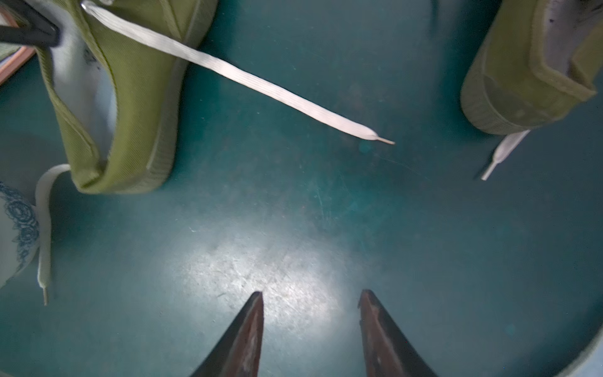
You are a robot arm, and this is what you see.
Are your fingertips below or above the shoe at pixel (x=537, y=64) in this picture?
below
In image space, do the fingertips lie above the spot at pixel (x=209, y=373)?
yes
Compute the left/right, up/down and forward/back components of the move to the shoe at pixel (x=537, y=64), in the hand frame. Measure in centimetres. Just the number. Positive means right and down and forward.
14.5, -9.3, 9.4
